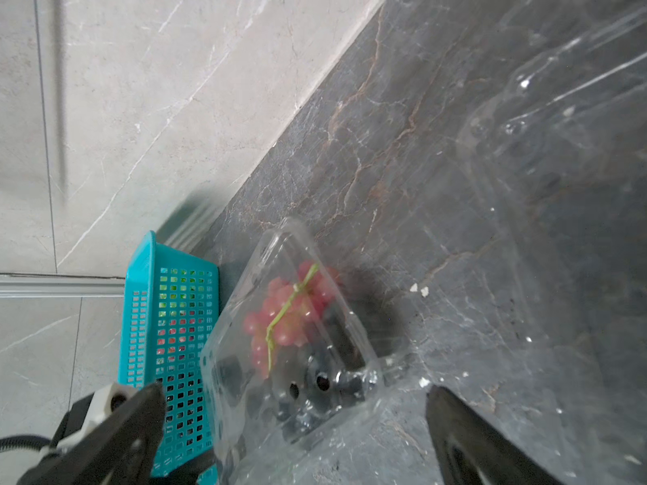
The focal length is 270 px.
Distance from camera: which is greater, the spot at pixel (570,317) or the spot at pixel (71,302)? the spot at pixel (71,302)
Looking at this photo, is the spot at pixel (519,435) or the spot at pixel (141,269) farther from where the picture was taken? the spot at pixel (141,269)
The spot at pixel (75,396) and the spot at pixel (580,180): which one is nearer to the camera? the spot at pixel (580,180)
Distance of the spot at pixel (524,161) from the lens? No need to be exact. about 0.15 meters
